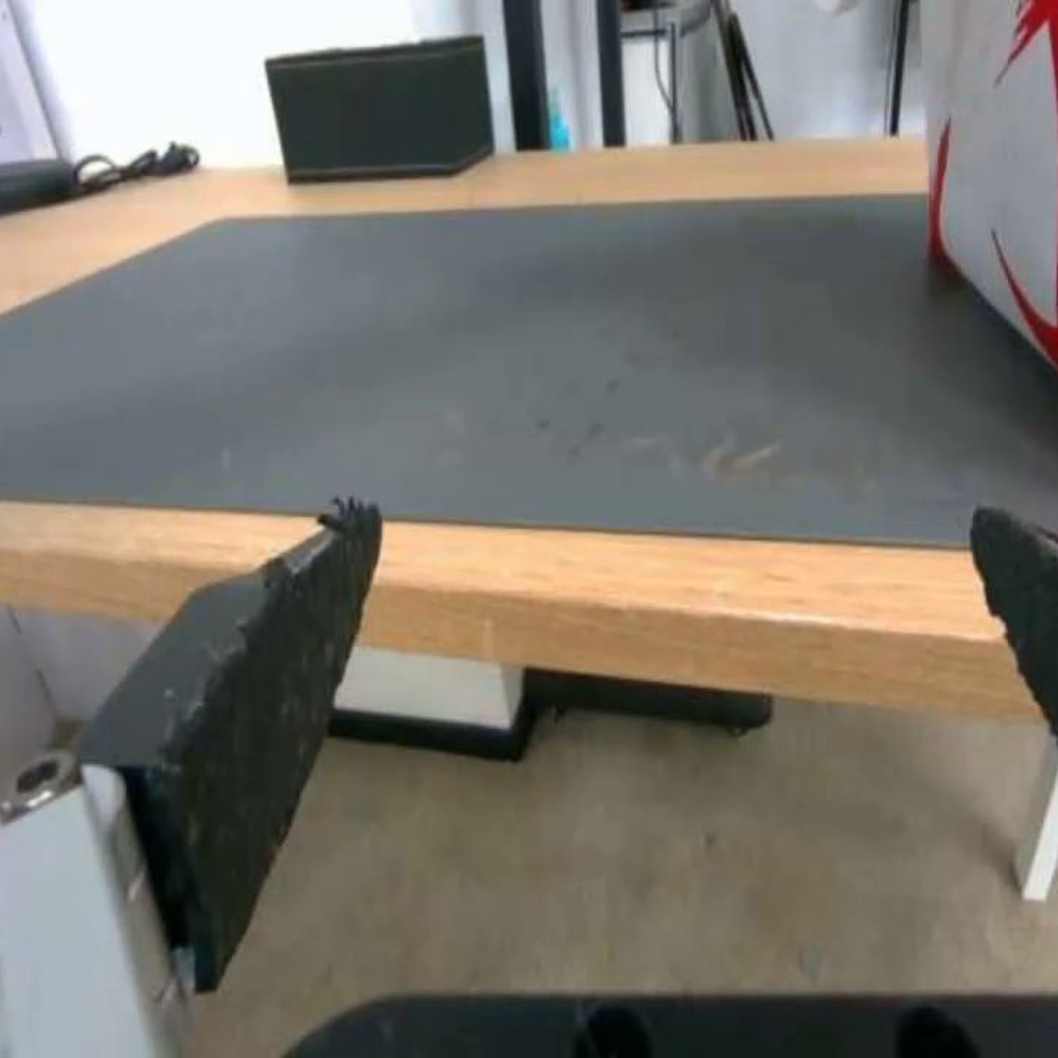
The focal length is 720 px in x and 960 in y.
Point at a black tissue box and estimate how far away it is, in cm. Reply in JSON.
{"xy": [363, 112], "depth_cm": 74.4}
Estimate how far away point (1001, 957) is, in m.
0.996
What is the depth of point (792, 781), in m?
1.220
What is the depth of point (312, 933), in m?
1.087
